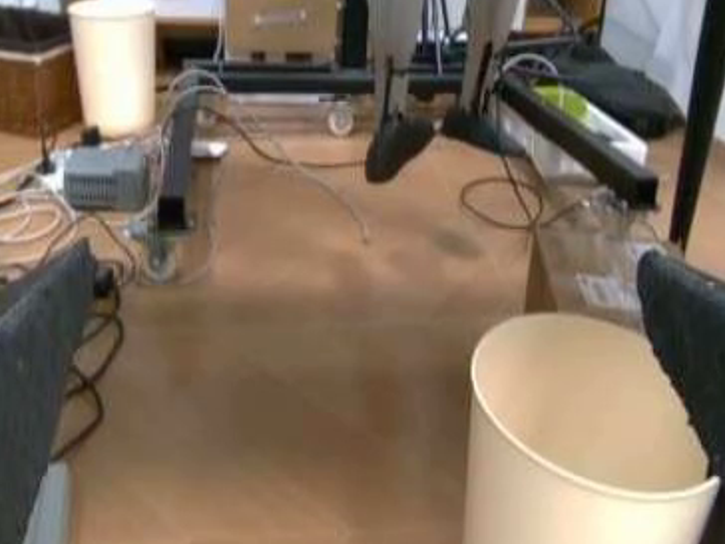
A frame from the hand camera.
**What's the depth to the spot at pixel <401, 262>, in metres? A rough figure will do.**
1.36 metres

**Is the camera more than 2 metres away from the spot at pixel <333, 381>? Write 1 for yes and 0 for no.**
0

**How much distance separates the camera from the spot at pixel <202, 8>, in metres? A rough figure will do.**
2.13 metres

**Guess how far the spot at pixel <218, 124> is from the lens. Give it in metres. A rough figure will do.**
1.89 metres

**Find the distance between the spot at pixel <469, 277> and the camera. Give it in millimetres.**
1332 millimetres

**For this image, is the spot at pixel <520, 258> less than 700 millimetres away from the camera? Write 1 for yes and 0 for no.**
0

